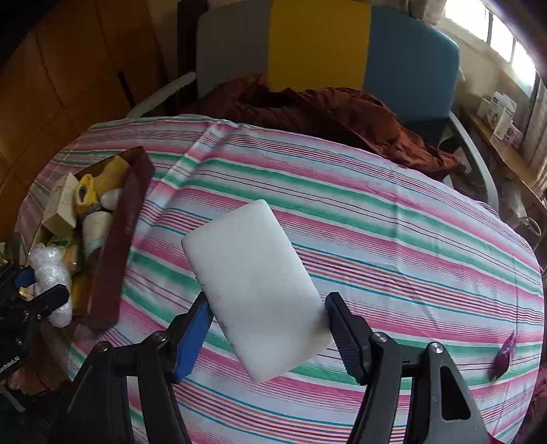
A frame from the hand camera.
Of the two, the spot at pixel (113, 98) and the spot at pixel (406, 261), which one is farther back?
the spot at pixel (113, 98)
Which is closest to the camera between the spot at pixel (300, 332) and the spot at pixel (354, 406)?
the spot at pixel (300, 332)
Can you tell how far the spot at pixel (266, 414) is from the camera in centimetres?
14.8cm
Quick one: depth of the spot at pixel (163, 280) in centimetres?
22.0cm
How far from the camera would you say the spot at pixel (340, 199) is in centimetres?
26.9cm
